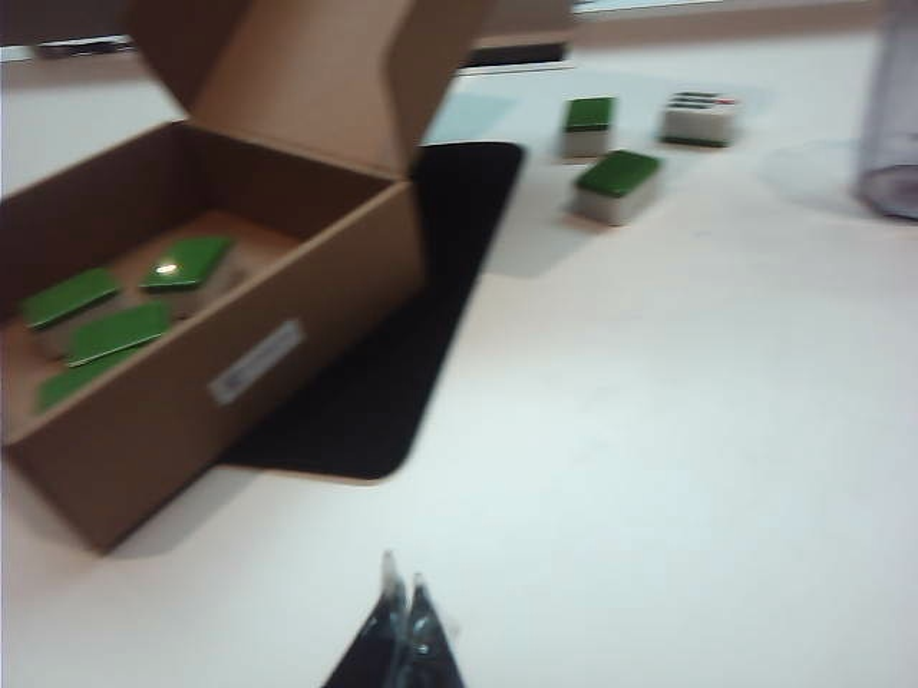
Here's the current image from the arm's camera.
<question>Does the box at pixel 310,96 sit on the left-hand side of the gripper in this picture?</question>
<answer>Yes</answer>
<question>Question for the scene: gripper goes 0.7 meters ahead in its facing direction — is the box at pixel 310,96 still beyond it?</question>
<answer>No</answer>
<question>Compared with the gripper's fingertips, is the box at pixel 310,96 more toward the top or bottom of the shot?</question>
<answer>Top</answer>
